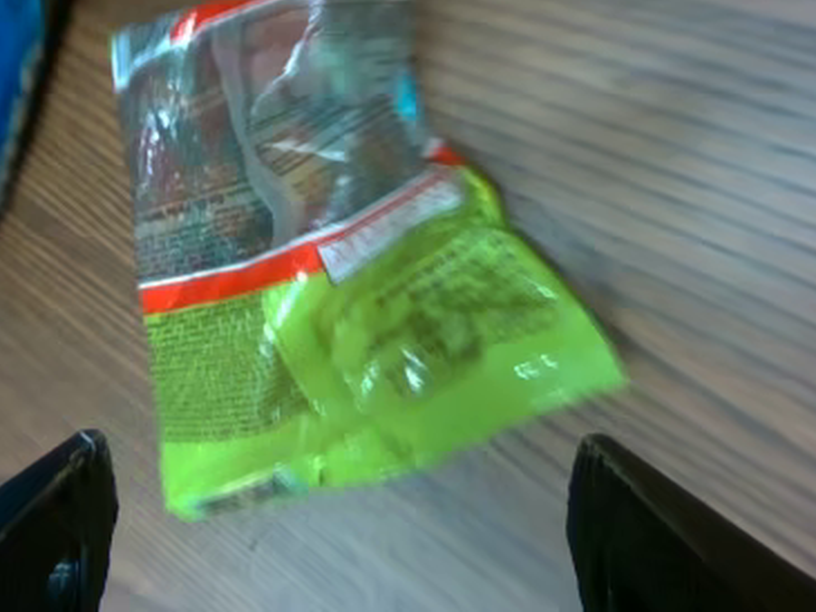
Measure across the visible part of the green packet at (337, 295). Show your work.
Physical size ≈ 14.2 cm
Edge pixels: (221, 0), (407, 470)
Size in pixels = √((407 − 221)² + (470 − 0)²) = 505 px
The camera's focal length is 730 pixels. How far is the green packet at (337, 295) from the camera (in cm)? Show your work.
Distance from the camera = focal length × physical size / size in pixels = 730 × 14.2 / 505 = 20.5 cm
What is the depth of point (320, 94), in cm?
17.9
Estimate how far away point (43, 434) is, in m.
0.270
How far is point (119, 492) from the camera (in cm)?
25.8
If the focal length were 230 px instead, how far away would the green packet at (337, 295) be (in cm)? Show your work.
Distance from the camera = focal length × physical size / size in pixels = 230 × 14.2 / 505 = 6.5 cm
